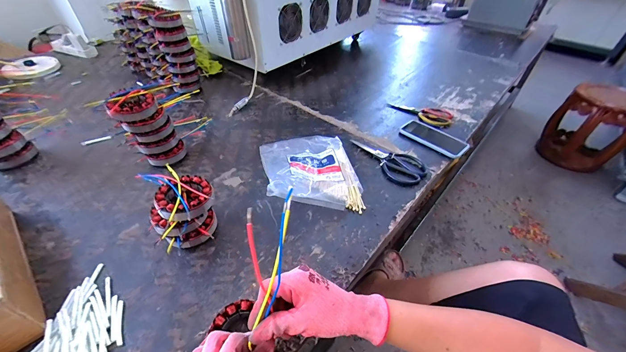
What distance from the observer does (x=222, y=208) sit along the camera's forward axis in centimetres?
52.9

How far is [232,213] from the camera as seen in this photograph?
1.706 ft

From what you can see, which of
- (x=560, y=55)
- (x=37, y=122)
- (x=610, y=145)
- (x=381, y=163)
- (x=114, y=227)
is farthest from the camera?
(x=560, y=55)

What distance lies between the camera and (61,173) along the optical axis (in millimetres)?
590

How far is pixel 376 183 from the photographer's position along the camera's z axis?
1.923 feet

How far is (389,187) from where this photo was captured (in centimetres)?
57.8

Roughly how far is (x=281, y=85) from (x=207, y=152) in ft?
1.343

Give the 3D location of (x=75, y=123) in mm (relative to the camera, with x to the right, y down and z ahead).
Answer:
(-648, -142, 723)

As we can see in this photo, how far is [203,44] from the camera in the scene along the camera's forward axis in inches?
39.78

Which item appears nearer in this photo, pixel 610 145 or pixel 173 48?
pixel 173 48

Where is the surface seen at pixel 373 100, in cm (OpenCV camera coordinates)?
(20.4, -25.5, 89.4)

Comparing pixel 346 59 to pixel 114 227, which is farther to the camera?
pixel 346 59

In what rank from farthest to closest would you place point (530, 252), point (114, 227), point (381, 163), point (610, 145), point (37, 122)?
point (610, 145) → point (530, 252) → point (37, 122) → point (381, 163) → point (114, 227)

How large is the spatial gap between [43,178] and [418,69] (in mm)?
1235

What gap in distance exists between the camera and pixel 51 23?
4.503ft

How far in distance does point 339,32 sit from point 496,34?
2.476ft

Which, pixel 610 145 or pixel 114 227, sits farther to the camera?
pixel 610 145

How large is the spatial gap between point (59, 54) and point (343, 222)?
130.7cm

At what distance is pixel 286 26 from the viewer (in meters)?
0.883

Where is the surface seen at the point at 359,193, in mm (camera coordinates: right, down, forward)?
(98, 37, 555)

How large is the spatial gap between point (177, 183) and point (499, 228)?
1274mm

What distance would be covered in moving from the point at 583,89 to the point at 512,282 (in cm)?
123.2

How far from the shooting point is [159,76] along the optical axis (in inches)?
34.32
